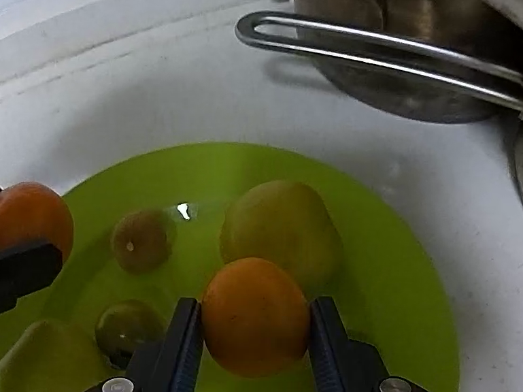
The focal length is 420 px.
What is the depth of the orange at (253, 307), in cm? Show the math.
True span ≈ 3.4 cm
Opposite edges: (246, 258), (263, 376)
Apparent span = √((263 − 246)² + (376 − 258)²) = 119 px
Distance = focal length × true span ÷ apparent span = 420 × 3.4 ÷ 119 = 12.0 cm
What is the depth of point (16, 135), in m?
0.277
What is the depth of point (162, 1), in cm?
32.8
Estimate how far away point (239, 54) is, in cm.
31.1
